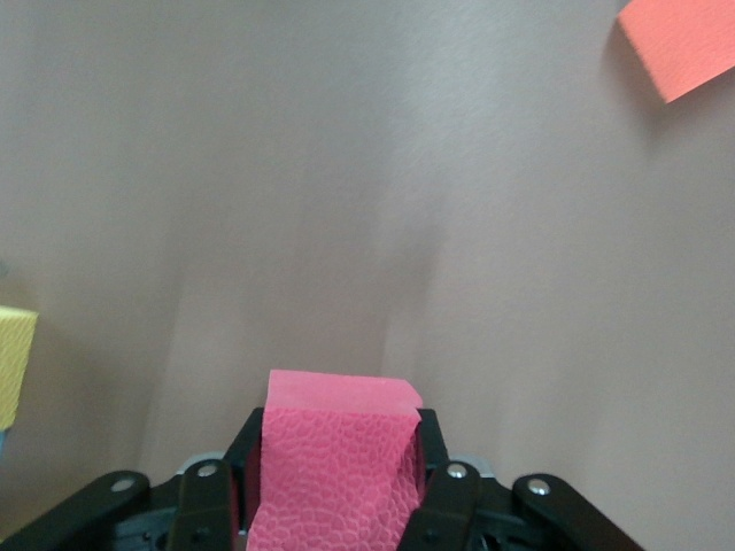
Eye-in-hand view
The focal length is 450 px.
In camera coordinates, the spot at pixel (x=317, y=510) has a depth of 14.5cm.
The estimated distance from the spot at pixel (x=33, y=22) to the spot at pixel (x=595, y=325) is 35.0cm.
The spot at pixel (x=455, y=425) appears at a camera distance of 24.8cm.
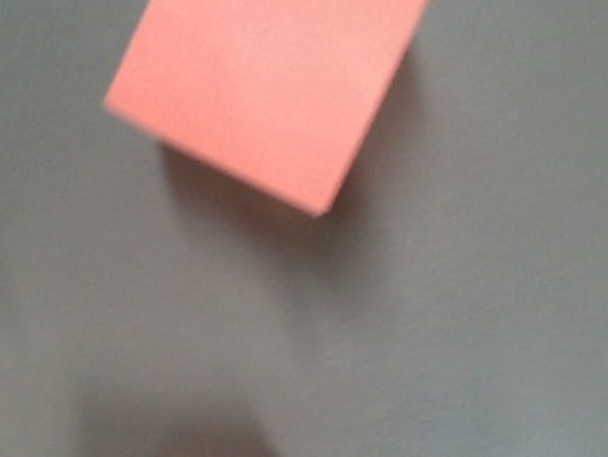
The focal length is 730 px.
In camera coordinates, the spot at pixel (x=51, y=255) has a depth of 23.7cm.
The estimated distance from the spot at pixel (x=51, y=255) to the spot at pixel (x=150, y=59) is 9.1cm.
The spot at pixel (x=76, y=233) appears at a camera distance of 23.7cm.
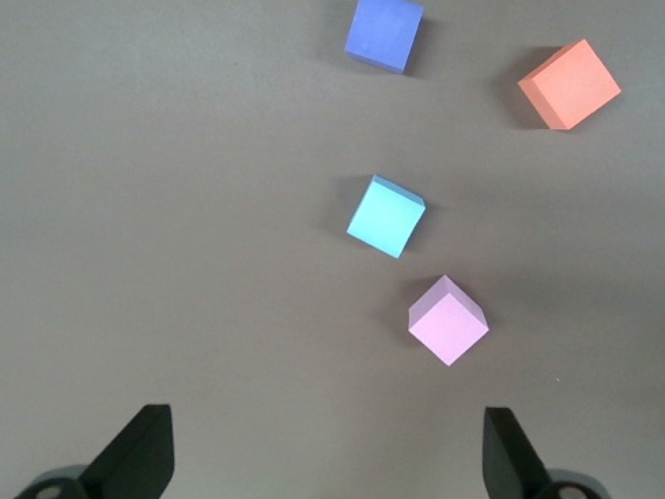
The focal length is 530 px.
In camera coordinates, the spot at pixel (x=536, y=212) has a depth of 57.7cm.
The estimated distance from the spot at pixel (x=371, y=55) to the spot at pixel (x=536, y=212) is 25.2cm.
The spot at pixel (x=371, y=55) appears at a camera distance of 49.8cm.
